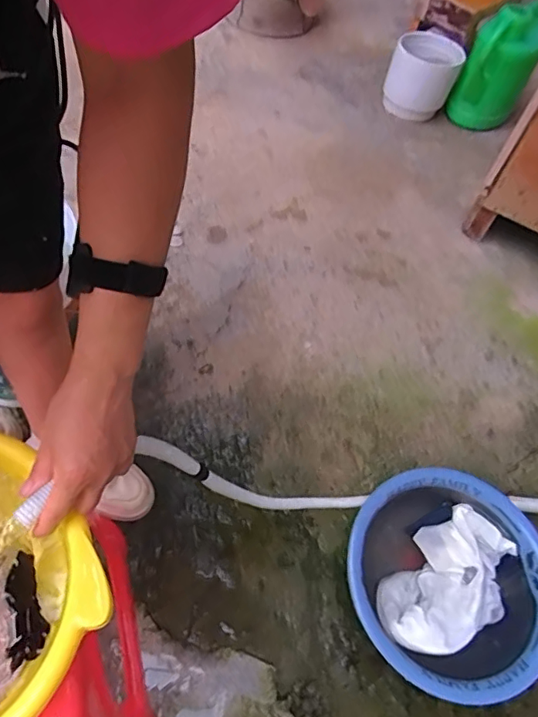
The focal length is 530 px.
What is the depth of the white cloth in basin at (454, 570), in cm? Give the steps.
Endpoints: (495, 526), (400, 646)
Real size ≈ 26.8 cm
Size in pixels = √((495 − 400)² + (646 − 526)²) = 153 px
Depth = focal length × real size ÷ size in pixels = 530 × 26.8 ÷ 153 = 92.8 cm
